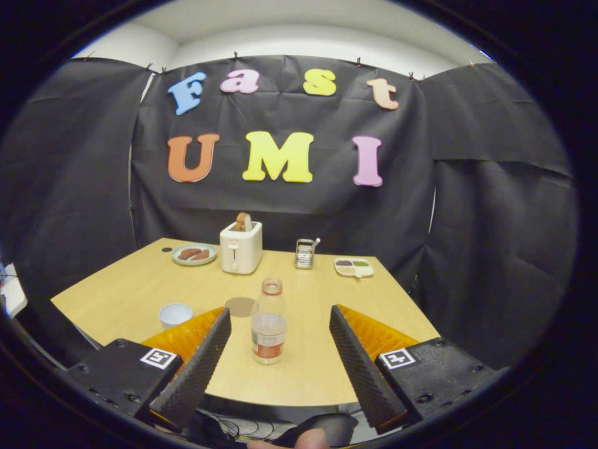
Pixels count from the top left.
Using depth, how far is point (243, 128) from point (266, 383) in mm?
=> 1198 mm
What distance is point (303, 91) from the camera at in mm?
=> 916 mm
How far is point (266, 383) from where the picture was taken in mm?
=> 262 mm
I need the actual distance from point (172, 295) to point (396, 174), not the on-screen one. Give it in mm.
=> 1152 mm
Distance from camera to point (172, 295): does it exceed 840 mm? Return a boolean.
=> false
